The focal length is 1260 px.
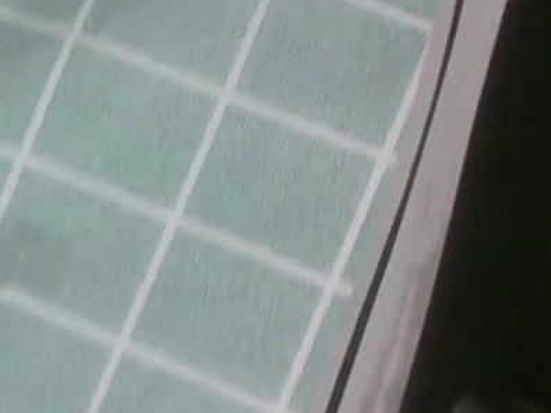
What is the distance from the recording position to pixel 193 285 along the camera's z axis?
1.177 feet

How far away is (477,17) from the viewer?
1.202 feet

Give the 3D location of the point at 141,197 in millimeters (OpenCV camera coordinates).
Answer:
(-38, -3, 361)

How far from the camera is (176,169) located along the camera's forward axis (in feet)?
1.186

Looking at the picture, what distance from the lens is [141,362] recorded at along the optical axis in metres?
0.356

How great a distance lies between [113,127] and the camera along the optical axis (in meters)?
0.362

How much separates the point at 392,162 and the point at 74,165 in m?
0.089

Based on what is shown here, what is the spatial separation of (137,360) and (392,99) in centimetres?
10.3

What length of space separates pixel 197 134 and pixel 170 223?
0.088 ft

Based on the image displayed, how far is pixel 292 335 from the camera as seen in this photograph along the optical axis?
1.174 feet

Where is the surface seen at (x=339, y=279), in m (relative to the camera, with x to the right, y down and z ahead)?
(0.017, 0.020, 0.359)

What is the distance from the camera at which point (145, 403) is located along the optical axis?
0.355m

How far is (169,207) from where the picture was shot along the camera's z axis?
36.0 centimetres

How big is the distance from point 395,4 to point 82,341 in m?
0.130

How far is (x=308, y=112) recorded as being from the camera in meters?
0.363

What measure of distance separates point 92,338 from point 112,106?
67 mm

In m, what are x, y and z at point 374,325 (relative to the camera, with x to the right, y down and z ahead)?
(0.027, 0.033, 0.358)
